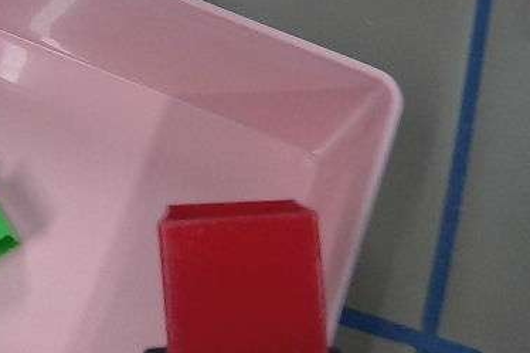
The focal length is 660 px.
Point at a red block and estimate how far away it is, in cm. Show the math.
Location: (244, 304)
Endpoints: (168, 350), (327, 339)
Apparent size = √((327 - 168)² + (350 - 339)²) = 159 px
True size ≈ 3.2 cm
Depth = focal length · true size / apparent size = 660 · 3.2 / 159 = 13.3 cm
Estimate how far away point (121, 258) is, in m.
0.36
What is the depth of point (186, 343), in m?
0.13
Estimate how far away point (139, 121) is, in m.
0.38
